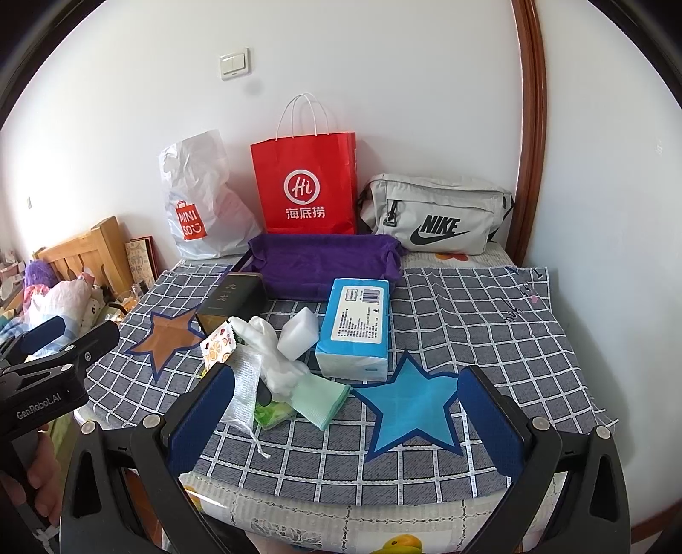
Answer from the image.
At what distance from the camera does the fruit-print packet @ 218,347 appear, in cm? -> Approximately 30.7 centimetres.
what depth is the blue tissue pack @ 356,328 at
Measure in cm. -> About 34.0 centimetres.
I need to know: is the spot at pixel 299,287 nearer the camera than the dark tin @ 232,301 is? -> No.
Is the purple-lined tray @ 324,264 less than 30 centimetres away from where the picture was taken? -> No.
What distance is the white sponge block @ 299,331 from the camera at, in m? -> It's roughly 0.323 metres from the lens.
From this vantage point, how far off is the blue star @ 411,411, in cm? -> 29.1 centimetres from the camera.
